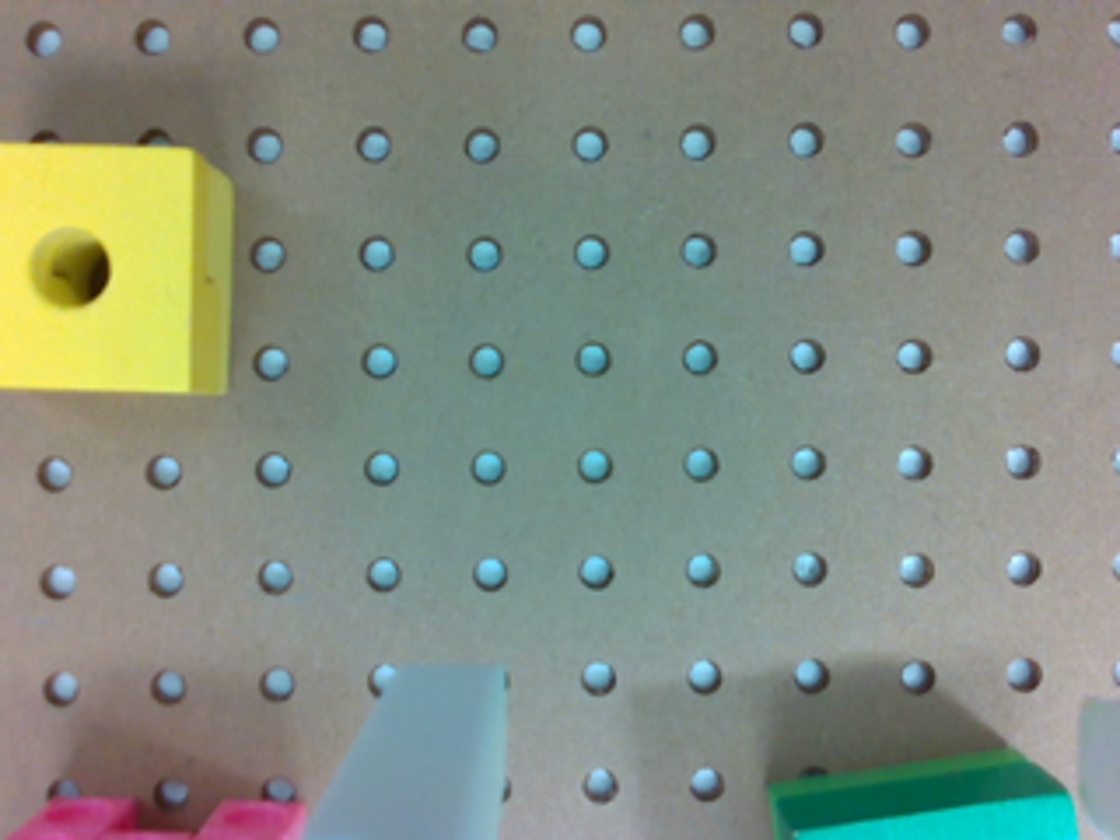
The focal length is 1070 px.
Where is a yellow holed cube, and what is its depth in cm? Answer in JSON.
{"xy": [113, 267], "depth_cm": 22.4}
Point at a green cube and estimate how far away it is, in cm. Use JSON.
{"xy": [918, 799], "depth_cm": 23.6}
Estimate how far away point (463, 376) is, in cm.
25.5
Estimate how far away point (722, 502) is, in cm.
25.6
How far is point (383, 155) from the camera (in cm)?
25.5
